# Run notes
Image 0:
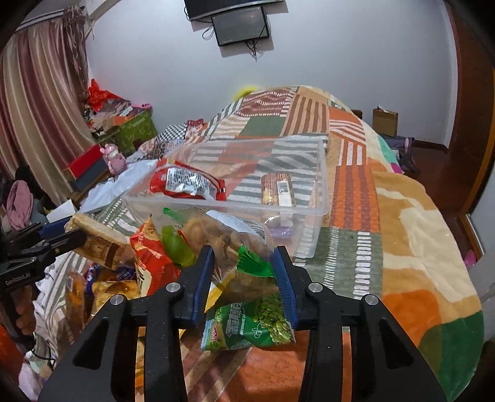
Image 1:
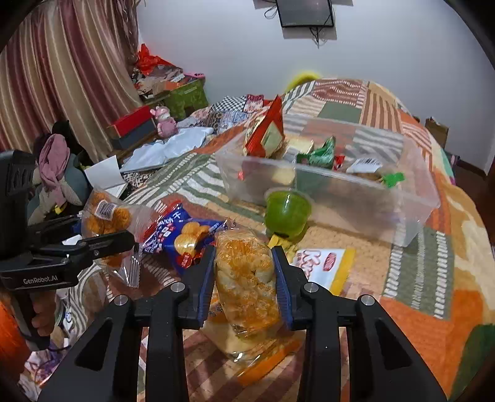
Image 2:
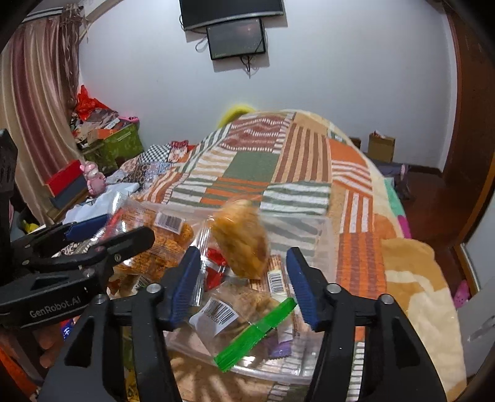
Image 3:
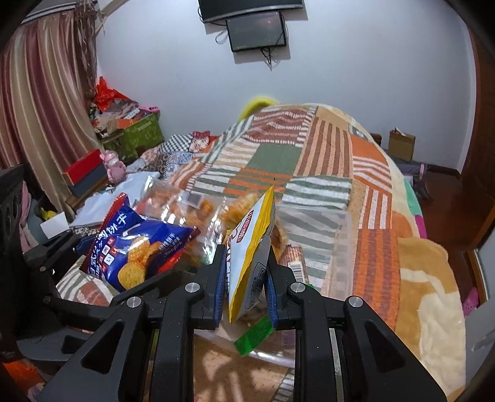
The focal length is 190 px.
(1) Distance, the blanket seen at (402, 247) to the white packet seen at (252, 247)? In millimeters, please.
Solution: The distance separating the blanket seen at (402, 247) and the white packet seen at (252, 247) is roughly 267mm.
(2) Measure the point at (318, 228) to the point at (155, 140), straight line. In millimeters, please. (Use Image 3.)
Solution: Straight-line distance, the point at (318, 228) to the point at (155, 140): 1726mm.
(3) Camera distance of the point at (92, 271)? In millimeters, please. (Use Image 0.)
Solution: The distance from the camera to the point at (92, 271) is 182mm.
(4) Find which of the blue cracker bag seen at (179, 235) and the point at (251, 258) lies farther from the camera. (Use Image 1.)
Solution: Between the blue cracker bag seen at (179, 235) and the point at (251, 258), the object deeper in the scene is the blue cracker bag seen at (179, 235).
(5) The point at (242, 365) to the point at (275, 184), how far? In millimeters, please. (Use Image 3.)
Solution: Straight-line distance, the point at (242, 365) to the point at (275, 184): 310mm.
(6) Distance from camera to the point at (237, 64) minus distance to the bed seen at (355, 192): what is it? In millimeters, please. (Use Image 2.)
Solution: The range offset of the point at (237, 64) beyond the bed seen at (355, 192) is 800mm.
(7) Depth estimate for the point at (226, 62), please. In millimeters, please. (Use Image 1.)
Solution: The camera sees the point at (226, 62) at a depth of 1367mm.
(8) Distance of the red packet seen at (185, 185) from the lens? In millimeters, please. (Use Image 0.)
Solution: Seen from the camera, the red packet seen at (185, 185) lies at a depth of 259mm.
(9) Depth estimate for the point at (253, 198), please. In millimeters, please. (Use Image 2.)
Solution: Along the camera's viewing axis, the point at (253, 198) is 354mm out.
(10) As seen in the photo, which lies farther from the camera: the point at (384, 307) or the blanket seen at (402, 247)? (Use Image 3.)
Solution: Of the two, the point at (384, 307) and the blanket seen at (402, 247), the farther is the blanket seen at (402, 247).
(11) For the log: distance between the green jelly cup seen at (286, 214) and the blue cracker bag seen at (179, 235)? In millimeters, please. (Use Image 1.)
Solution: The 3D distance between the green jelly cup seen at (286, 214) and the blue cracker bag seen at (179, 235) comes to 109mm.
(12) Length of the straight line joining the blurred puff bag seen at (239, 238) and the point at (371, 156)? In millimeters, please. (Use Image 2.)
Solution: The distance of the blurred puff bag seen at (239, 238) from the point at (371, 156) is about 1398mm.
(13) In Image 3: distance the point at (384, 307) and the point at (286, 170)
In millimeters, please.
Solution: The point at (384, 307) and the point at (286, 170) are 319mm apart.
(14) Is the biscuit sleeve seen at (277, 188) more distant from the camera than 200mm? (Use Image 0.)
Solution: Yes
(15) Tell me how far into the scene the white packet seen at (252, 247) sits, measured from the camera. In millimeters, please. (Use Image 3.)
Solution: The white packet seen at (252, 247) has a depth from the camera of 81mm.
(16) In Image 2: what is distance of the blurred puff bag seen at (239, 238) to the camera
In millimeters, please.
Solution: The z-distance from the camera to the blurred puff bag seen at (239, 238) is 166mm.
